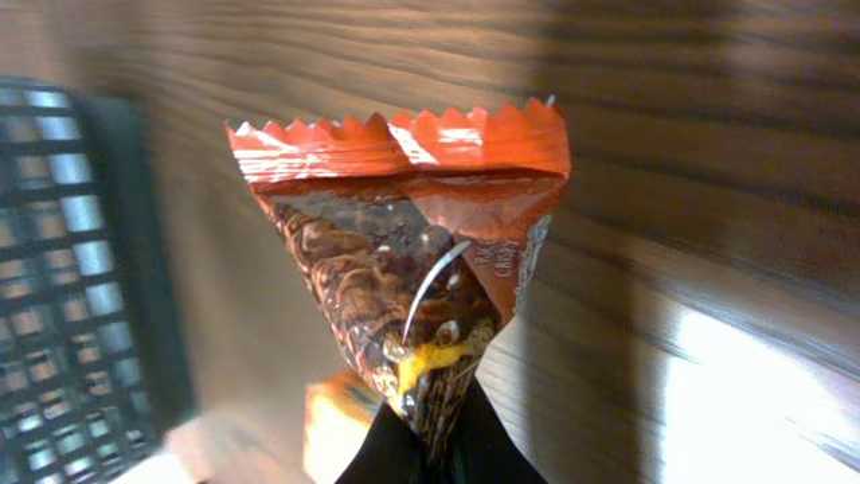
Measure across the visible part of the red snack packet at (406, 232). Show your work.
Physical size ≈ 5.8 cm
Edges: (396, 116), (424, 441)
Apparent size = √((424 − 396)² + (441 − 116)²) = 326 px
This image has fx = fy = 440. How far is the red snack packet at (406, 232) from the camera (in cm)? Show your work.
Depth = focal length × physical size ÷ apparent size = 440 × 5.8 ÷ 326 = 7.8 cm
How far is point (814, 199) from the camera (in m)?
0.08
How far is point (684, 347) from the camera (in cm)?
10.0
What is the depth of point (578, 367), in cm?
12.0
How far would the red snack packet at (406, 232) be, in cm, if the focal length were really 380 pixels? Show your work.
Depth = focal length × physical size ÷ apparent size = 380 × 5.8 ÷ 326 = 6.8 cm
